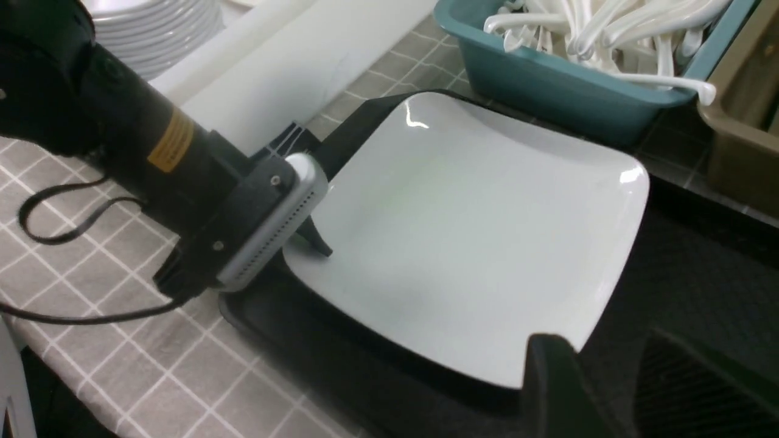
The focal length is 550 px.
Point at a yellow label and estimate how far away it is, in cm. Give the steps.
Position in the image: (168, 152)
Opposite edges: (159, 168), (187, 117)
Size in pixels = √((187 − 159)² + (168 − 117)²) = 58 px
Actual size ≈ 3.5 cm
Depth = focal length × actual size / size in pixels = 550 × 3.5 / 58 = 33.2 cm
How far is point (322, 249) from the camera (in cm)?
44.2
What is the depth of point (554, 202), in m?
0.465
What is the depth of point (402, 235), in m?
0.460
